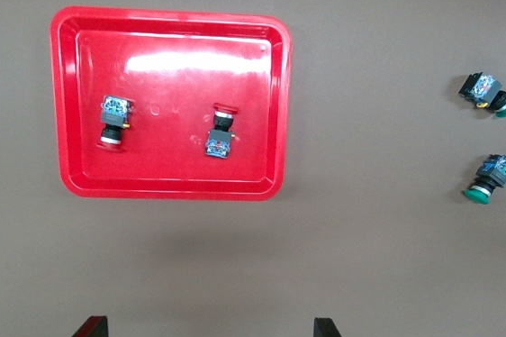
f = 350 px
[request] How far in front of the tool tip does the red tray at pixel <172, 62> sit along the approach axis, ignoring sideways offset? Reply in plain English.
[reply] Measured along the approach axis, the fingertips are short of the red tray at pixel <172, 62> by 15 in.
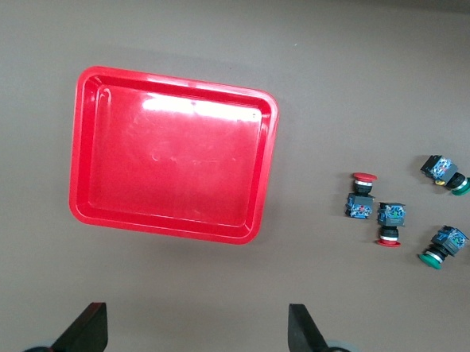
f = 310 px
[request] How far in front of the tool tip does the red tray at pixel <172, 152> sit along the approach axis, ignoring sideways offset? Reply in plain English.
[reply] Measured along the approach axis, the fingertips are short of the red tray at pixel <172, 152> by 15 in.
